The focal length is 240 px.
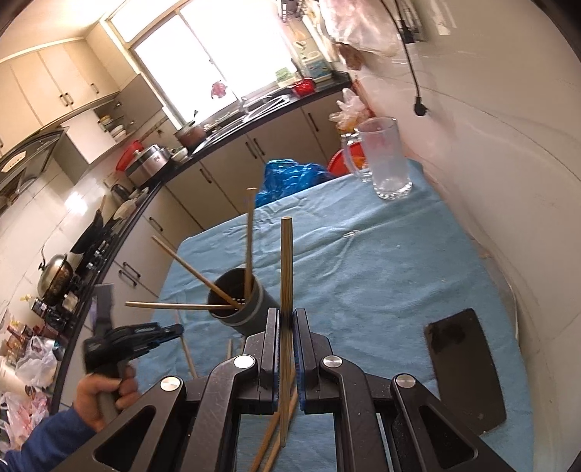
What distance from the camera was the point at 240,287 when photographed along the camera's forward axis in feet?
1.12

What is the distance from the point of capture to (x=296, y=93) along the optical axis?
1.27m

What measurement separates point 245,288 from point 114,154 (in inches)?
87.63

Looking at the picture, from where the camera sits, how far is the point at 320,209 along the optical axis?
1.701 feet

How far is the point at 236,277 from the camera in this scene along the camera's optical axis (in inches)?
13.31

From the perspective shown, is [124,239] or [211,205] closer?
[124,239]

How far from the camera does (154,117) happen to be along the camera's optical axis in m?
1.64

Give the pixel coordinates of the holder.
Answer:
(244, 302)

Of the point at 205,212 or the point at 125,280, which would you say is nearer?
the point at 125,280

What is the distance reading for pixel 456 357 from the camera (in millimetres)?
199

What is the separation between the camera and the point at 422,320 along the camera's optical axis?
0.859 ft

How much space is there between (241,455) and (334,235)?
1.319 ft

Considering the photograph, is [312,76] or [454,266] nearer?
[454,266]

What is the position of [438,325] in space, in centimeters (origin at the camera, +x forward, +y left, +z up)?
(23.9, -18.6, -10.8)

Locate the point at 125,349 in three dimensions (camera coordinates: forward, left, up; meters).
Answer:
(0.220, 0.208, -0.140)

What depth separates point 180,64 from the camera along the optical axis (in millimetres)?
1449

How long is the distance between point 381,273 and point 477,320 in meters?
0.17

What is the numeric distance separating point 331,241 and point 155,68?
7.140ft
